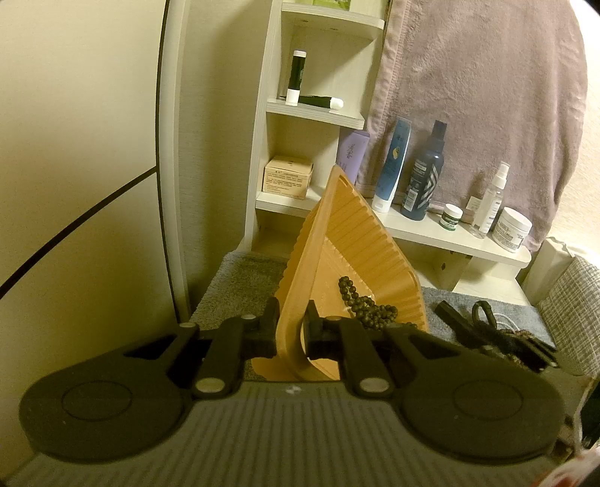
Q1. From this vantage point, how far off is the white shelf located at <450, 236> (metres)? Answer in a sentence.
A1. The distance from the camera to the white shelf located at <450, 236> is 0.379 m.

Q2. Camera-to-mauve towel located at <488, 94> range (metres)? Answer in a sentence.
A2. The mauve towel located at <488, 94> lies at roughly 0.309 m from the camera.

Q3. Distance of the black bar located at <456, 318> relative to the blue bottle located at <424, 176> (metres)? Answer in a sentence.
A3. The direct distance between the blue bottle located at <424, 176> and the black bar located at <456, 318> works out to 0.212 m.

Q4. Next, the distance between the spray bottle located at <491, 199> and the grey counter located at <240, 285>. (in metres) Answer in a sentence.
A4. Going straight from the spray bottle located at <491, 199> to the grey counter located at <240, 285> covers 0.403 m.

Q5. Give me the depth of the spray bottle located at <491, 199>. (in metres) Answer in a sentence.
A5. From where the picture was taken, the spray bottle located at <491, 199> is about 0.358 m away.

